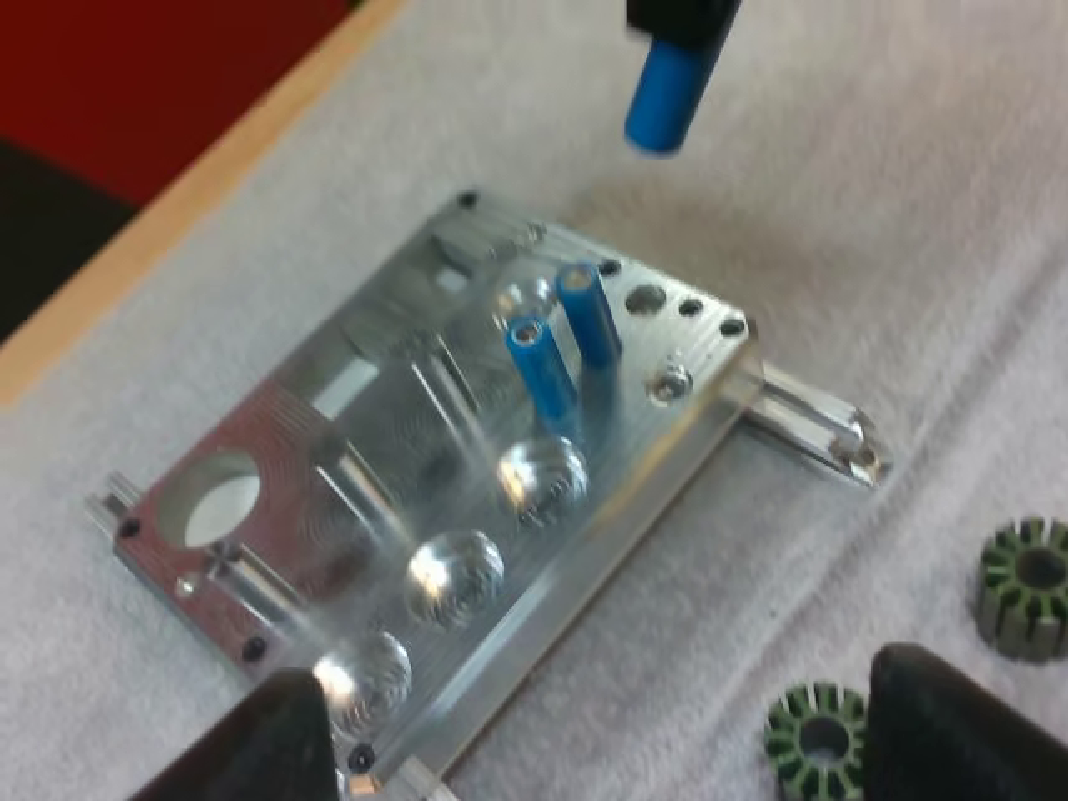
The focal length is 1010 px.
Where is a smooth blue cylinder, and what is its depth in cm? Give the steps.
Position in the image: (579, 291)
Edges: (569, 322), (609, 309)
Size in the image = √((609 - 569)² + (322 - 309)²) = 42 px
True size ≈ 1.7 cm
Distance = focal length × true size / size in the image = 1010 × 1.7 / 42 = 40.9 cm
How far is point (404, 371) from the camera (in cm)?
46.2
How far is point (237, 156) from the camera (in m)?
0.686
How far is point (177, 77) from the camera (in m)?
0.997
